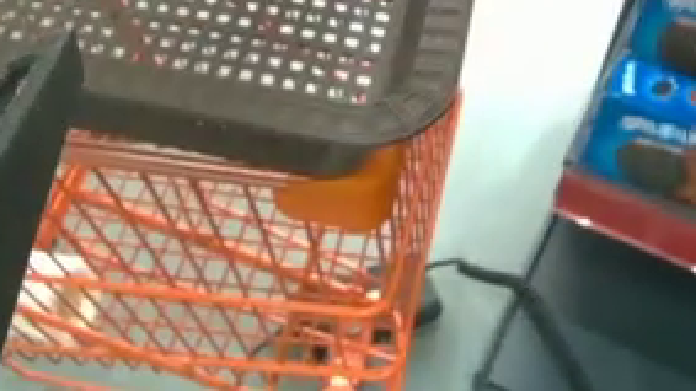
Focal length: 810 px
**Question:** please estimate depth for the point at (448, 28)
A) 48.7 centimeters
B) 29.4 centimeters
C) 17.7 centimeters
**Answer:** B) 29.4 centimeters

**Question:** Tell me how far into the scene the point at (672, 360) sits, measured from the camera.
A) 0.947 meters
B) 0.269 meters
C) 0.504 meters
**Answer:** A) 0.947 meters

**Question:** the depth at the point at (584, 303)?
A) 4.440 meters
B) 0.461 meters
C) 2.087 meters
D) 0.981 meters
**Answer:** D) 0.981 meters

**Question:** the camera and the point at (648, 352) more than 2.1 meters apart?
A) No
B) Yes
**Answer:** A) No

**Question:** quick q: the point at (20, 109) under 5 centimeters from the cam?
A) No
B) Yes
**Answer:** A) No

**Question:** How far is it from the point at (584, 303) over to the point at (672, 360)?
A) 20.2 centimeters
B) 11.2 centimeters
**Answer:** B) 11.2 centimeters

